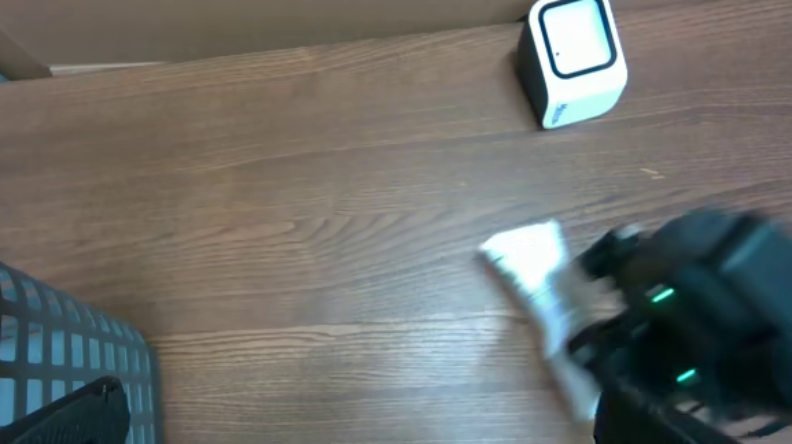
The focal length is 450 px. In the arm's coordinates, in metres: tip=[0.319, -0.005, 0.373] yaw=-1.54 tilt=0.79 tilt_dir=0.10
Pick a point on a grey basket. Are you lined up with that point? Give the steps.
Grey basket: at (15, 344)
Spot straight below the gripper: (381, 399)
Error right in the image ≈ -0.219 m
Error up in the image ≈ 0.030 m
Image right, in the arm's axes = (cos(yaw), sin(yaw)) = (cos(-1.54), sin(-1.54)) = (0.031, -1.000)
Image up, in the arm's axes = (-sin(yaw), cos(yaw)) = (1.000, 0.031)
Move = error right * image right + error up * image up = -0.219 * (0.031, -1.000) + 0.030 * (1.000, 0.031) = (0.023, 0.220) m
Goal = tip + move = (0.319, -0.005) + (0.023, 0.220) = (0.342, 0.215) m
Length of the move = sqrt(0.023^2 + 0.220^2) = 0.221 m
Lined up (within 0.02 m)? 0.221 >= 0.02, so no
